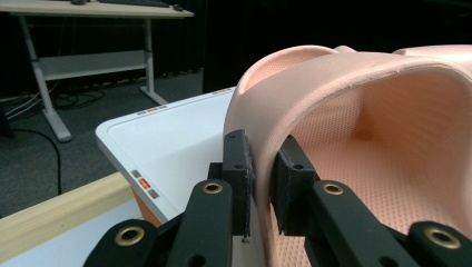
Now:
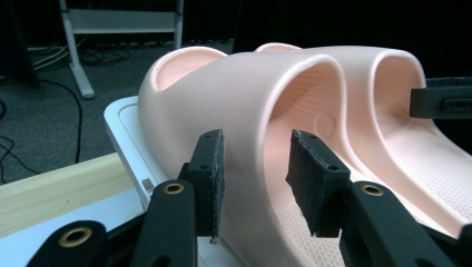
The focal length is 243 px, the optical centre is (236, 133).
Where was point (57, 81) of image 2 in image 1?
[31, 129]
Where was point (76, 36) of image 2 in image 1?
[47, 82]
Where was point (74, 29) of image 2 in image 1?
[45, 76]
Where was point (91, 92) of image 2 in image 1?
[68, 135]
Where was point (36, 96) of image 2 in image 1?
[9, 146]
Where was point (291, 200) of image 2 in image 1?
hidden
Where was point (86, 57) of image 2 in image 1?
[59, 101]
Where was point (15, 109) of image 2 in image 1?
out of view
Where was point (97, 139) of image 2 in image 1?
[78, 180]
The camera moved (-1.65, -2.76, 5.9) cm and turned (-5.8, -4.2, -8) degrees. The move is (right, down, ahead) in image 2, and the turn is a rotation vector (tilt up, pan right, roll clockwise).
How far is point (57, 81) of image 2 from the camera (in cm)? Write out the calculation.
In image 1: (31, 129)
Lens distortion: small
With the camera's turn undone = (31, 129) rotated by (5.8, 4.2, 8) degrees = (62, 79)
Parallax in x = 62 - 57 = 5 px, too small to triangulate
Depth by eye ≈ 152.0 cm
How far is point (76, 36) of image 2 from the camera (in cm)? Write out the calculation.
In image 1: (47, 82)
Lens distortion: small
With the camera's turn undone = (47, 82) rotated by (5.8, 4.2, 8) degrees = (79, 35)
Parallax in x = 79 - 76 = 3 px, too small to triangulate
Depth by eye ≈ 170.5 cm
